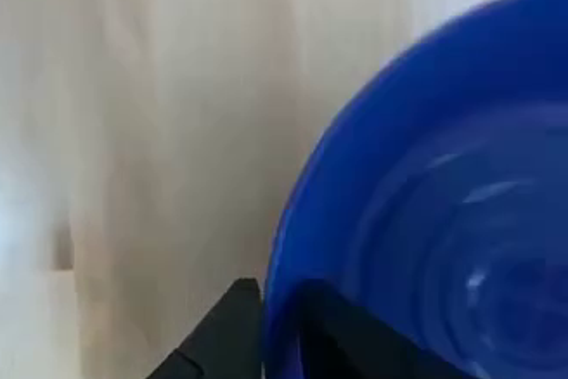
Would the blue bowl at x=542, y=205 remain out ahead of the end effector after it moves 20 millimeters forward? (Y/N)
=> N
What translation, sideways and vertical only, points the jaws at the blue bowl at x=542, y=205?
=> right: 50 millimeters, up: 19 millimeters
